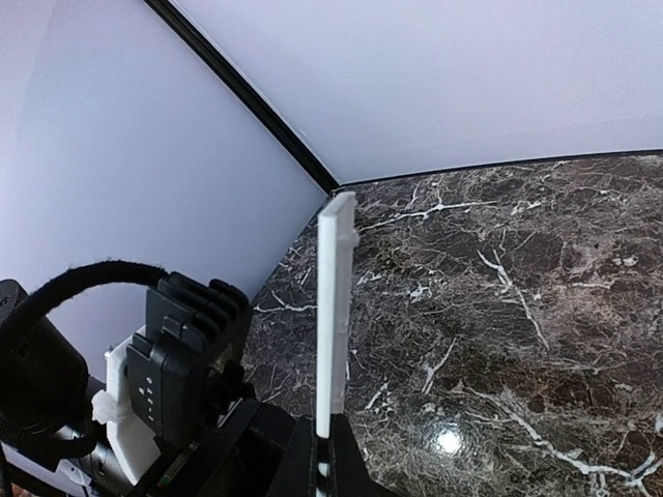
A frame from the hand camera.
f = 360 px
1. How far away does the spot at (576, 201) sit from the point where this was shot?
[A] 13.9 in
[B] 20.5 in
[A]
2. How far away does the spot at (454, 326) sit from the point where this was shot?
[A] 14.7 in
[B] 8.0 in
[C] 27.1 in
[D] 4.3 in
[A]
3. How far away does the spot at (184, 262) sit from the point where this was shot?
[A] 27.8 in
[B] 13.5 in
[A]
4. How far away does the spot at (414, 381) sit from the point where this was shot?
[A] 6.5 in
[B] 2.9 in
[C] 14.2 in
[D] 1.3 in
[C]
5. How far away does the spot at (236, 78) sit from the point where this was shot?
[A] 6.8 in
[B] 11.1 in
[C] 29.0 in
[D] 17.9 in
[C]
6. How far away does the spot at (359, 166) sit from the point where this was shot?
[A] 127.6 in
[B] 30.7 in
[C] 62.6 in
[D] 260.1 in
[B]
